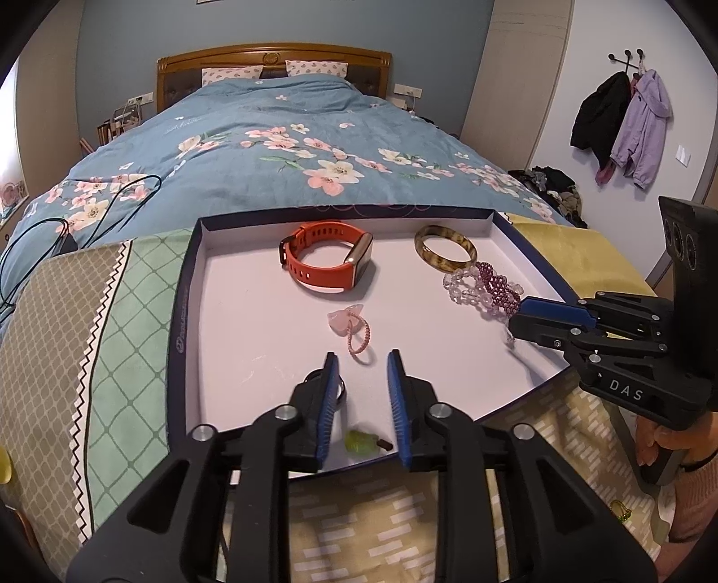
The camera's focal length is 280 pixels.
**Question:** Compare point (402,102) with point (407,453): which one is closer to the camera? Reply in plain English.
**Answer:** It's point (407,453).

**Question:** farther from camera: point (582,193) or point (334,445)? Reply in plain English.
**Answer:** Point (582,193) is further.

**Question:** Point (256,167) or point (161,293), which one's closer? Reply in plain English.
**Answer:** Point (161,293) sits closer.

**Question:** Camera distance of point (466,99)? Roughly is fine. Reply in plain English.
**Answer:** Point (466,99) sits about 79 inches away.

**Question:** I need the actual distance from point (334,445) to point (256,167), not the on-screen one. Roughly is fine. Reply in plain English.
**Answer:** Close to 18 inches.

